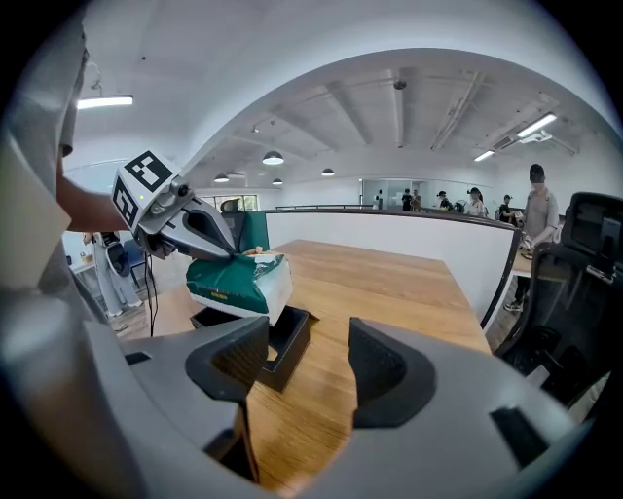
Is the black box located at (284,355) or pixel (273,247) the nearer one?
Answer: The black box located at (284,355)
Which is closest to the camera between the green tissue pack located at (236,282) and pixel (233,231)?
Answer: The green tissue pack located at (236,282)
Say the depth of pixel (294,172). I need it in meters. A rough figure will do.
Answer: 6.4 m
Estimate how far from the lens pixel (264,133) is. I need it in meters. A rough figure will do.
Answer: 3.8 m
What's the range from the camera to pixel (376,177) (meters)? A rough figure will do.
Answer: 5.0 m
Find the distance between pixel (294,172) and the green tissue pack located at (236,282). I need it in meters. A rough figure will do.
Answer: 7.2 m
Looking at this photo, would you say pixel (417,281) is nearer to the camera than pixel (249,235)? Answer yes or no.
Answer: Yes
